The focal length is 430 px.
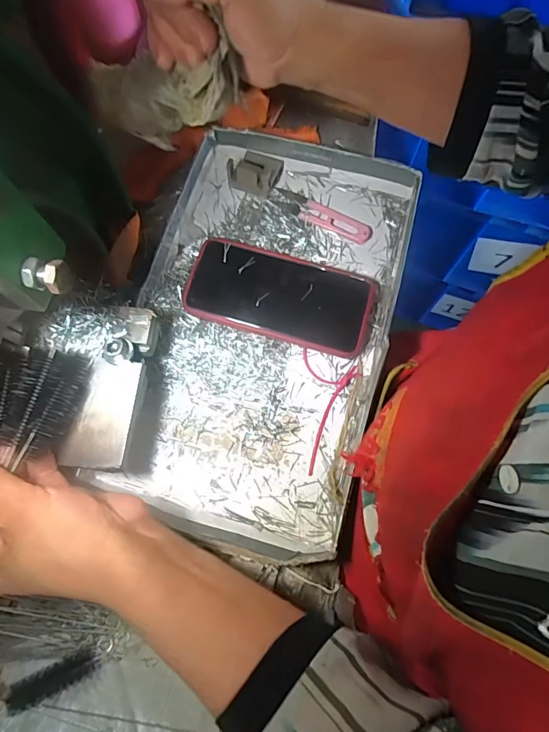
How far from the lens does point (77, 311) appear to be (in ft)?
1.042

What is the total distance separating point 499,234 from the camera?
705 mm

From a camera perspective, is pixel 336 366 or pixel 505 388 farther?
pixel 336 366

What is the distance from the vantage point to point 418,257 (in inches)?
32.74

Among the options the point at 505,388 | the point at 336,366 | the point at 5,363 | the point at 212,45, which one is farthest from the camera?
the point at 336,366

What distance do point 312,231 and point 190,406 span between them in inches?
7.99

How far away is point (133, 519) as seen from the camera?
250 mm

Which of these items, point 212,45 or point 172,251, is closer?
point 212,45

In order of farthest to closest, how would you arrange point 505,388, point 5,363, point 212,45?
point 5,363, point 212,45, point 505,388

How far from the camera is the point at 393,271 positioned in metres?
0.405

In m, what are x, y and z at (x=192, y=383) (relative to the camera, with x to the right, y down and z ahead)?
(-0.071, 0.015, 0.372)

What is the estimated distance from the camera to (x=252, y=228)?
41.7 cm

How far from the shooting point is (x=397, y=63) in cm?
26.7

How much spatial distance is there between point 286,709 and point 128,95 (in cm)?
38.6

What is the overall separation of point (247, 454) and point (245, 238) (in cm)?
20.2

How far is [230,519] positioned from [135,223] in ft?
0.870

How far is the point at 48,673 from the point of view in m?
0.300

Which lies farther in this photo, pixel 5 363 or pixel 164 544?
pixel 5 363

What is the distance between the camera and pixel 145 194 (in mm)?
431

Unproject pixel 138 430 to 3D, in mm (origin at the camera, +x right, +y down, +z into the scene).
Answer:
(-113, 53, 359)

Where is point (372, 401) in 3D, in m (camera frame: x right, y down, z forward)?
(0.080, 0.029, 0.351)

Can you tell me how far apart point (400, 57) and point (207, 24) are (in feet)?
0.386
